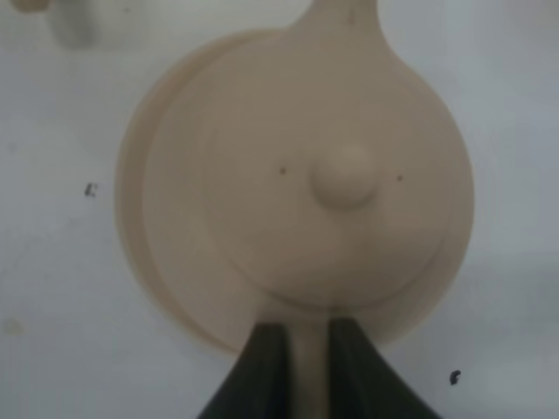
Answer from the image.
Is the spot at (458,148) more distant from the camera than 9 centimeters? Yes.
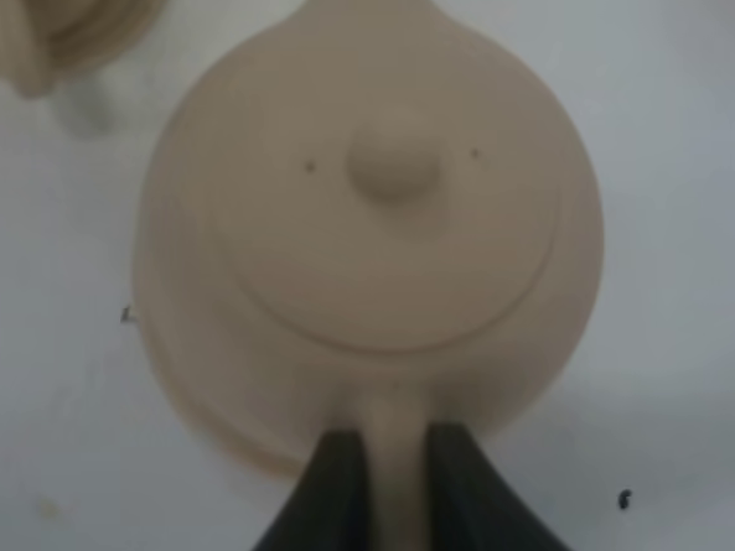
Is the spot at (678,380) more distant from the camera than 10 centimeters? Yes.
